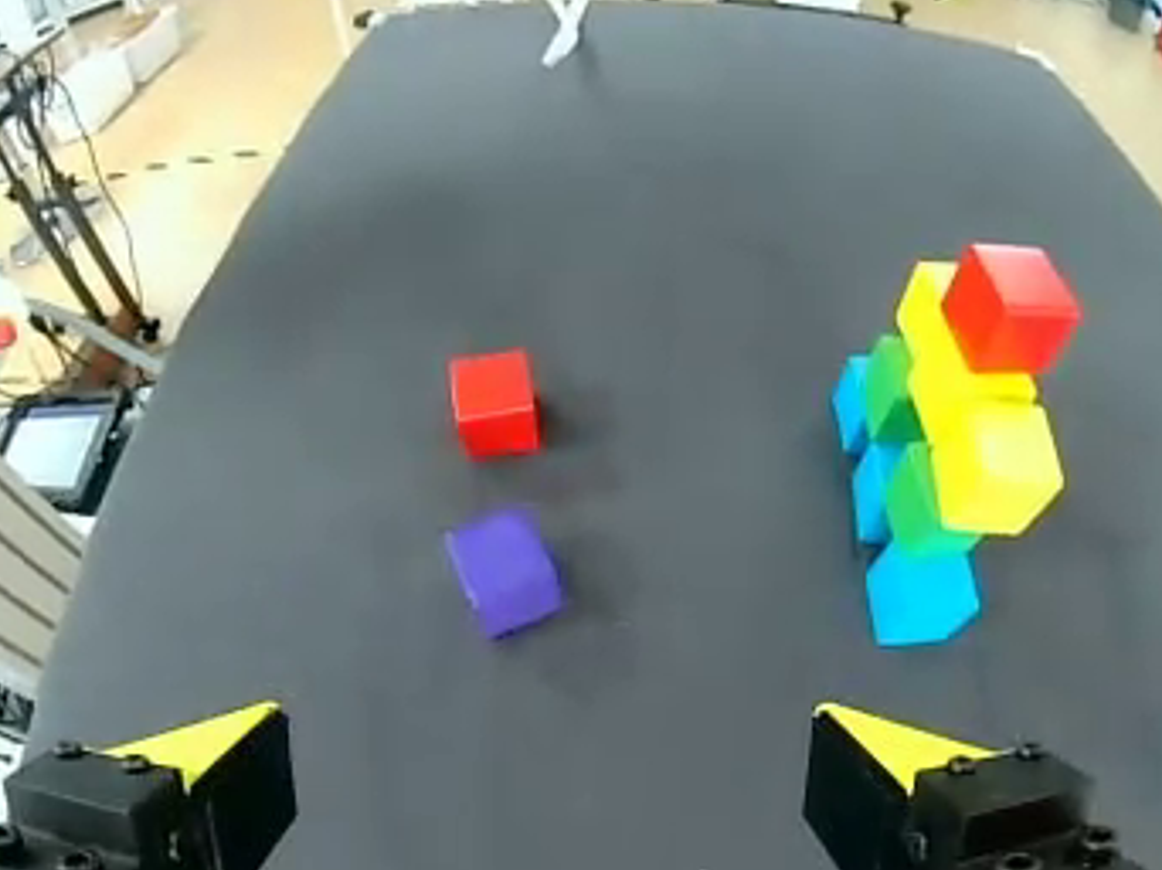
Prompt: To pick up the red cube at pixel (490, 385), how wide is it across? A rough figure will do.
Response: 31 millimeters

Prompt: open gripper how much for the purple cube at pixel (497, 555)? A rough figure will do.
Response: 29 millimeters

Prompt: Quick one: the purple cube at pixel (497, 555) or the red cube at pixel (490, 385), which is farther out from the camera?
Response: the red cube

